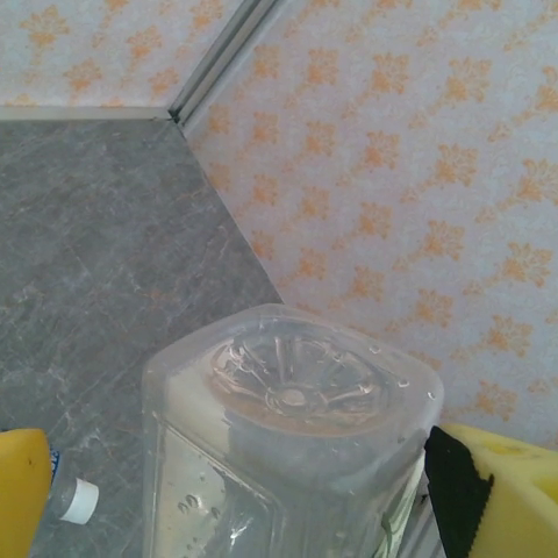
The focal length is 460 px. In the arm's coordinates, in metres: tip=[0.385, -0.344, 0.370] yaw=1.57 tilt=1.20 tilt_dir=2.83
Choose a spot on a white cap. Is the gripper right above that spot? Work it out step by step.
White cap: pixel (78, 501)
Going straight down, the gripper lands: left of the picture
Error right in the picture: about 0.079 m
Error up in the picture: about 0.044 m
Picture right, in the arm's axes = (cos(yaw), sin(yaw)) = (cos(1.57), sin(1.57)) = (0.001, 1.000)
Picture up, in the arm's axes = (-sin(yaw), cos(yaw)) = (-1.000, 0.001)
Move = error right * picture right + error up * picture up = 0.079 * (0.001, 1.000) + 0.044 * (-1.000, 0.001) = (-0.044, 0.079) m
Target = tip + move = (0.385, -0.344) + (-0.044, 0.079) = (0.341, -0.265) m
Length of the move = sqrt((-0.044)^2 + 0.079^2) = 0.090 m
Lined up (within 0.02 m)? 0.090 >= 0.02, so no
